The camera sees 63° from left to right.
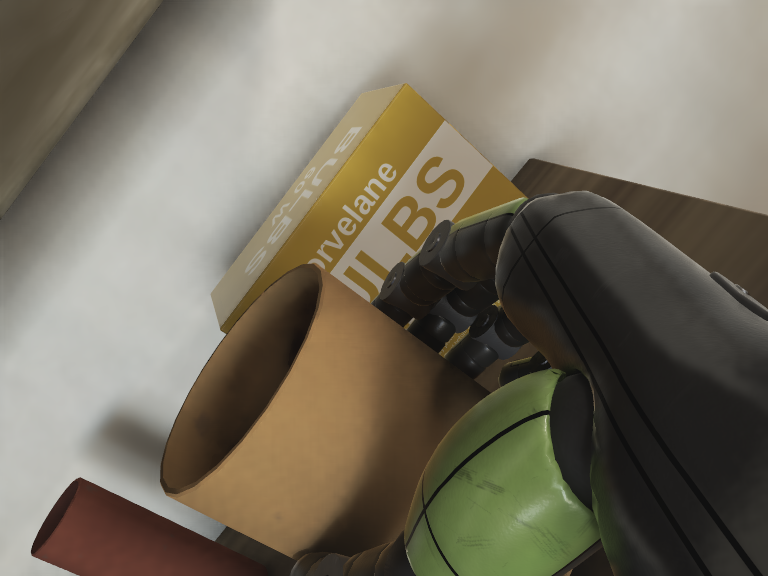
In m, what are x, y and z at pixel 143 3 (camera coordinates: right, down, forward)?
(-0.103, -0.122, 0.268)

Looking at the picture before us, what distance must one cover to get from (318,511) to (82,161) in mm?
250

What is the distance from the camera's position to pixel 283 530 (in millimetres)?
161

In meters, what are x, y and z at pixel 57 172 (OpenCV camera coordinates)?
(-0.168, -0.060, 0.324)

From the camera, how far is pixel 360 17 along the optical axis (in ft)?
1.110

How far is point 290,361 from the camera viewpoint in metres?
0.221

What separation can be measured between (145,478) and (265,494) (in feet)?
0.895

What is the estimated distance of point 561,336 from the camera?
0.346 feet

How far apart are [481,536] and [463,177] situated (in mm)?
203

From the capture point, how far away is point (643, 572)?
0.250 feet

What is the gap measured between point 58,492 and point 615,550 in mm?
381

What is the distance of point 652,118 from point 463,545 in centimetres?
37.0

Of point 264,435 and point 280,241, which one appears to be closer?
point 264,435

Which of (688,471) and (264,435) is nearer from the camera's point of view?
(688,471)

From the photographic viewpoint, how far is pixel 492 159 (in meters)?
0.382

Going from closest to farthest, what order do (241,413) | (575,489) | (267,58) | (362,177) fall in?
(575,489) → (241,413) → (362,177) → (267,58)

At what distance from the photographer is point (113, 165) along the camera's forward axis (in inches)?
12.98

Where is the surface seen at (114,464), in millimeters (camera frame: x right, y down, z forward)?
(-163, 107, 380)

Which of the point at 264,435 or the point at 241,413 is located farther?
the point at 241,413

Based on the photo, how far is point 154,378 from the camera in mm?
370

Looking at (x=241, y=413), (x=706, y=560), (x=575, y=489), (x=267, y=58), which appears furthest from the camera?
(x=267, y=58)

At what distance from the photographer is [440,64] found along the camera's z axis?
1.170 ft

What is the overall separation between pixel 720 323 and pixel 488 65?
30.7cm
